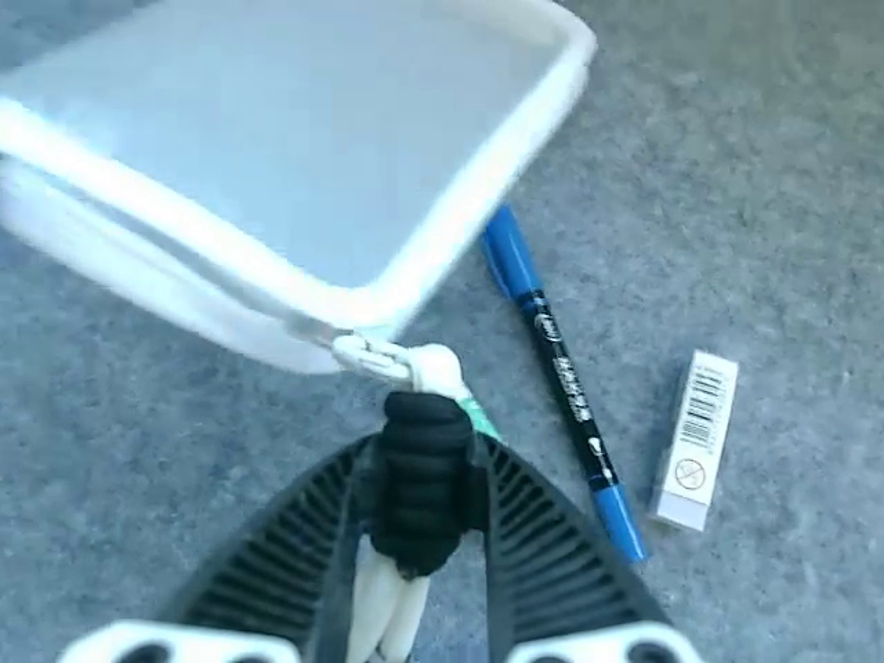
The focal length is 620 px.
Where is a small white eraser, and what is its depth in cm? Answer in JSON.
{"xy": [695, 439], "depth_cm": 21.3}
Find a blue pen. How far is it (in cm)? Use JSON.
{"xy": [561, 373], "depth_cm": 22.1}
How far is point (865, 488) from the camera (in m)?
0.217
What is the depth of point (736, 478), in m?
0.219
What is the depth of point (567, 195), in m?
0.250
